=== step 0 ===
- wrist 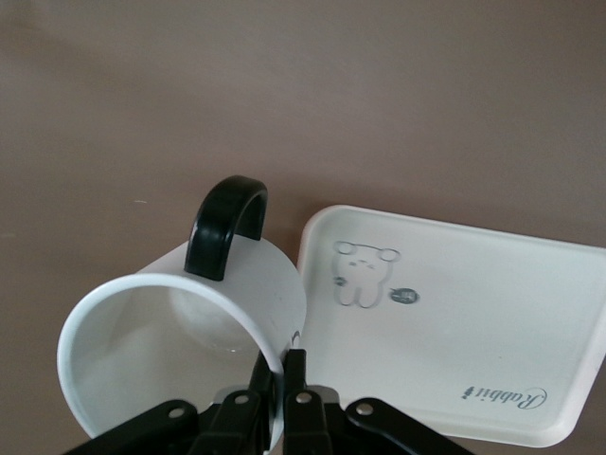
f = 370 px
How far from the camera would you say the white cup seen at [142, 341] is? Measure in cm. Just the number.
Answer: 18.4
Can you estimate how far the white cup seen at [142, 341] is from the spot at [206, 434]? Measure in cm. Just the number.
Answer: 10.7
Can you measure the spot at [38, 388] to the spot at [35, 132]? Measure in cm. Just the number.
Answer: 26.1
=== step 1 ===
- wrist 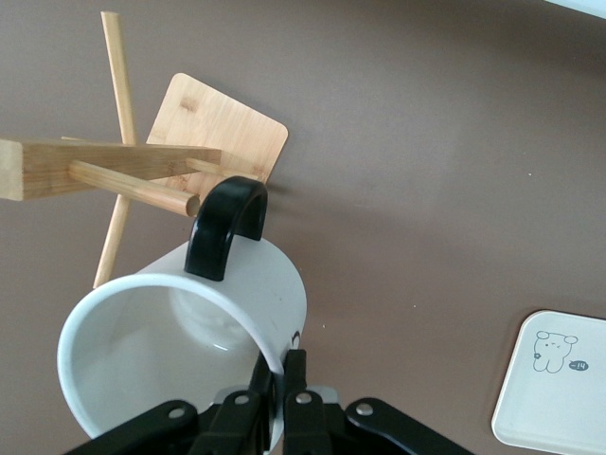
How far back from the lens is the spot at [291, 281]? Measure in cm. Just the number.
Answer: 18.9
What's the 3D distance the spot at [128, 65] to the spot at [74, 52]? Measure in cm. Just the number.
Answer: 6.9
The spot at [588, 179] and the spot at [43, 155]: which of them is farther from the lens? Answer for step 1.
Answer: spot at [588, 179]
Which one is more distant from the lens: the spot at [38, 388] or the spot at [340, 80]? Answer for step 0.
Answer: spot at [38, 388]
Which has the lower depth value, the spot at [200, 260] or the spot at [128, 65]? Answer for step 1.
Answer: spot at [200, 260]
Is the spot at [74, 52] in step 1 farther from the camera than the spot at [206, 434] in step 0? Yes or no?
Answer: Yes.
